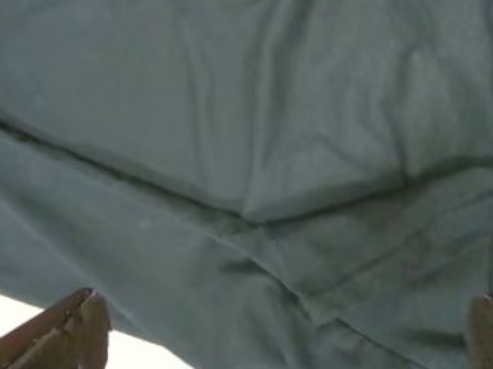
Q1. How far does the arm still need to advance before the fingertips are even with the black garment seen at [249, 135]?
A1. 0.252 metres

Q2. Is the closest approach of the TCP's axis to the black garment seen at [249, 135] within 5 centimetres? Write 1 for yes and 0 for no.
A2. 0

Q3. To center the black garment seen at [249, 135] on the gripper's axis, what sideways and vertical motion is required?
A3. left: 0.029 metres / down: 0.074 metres

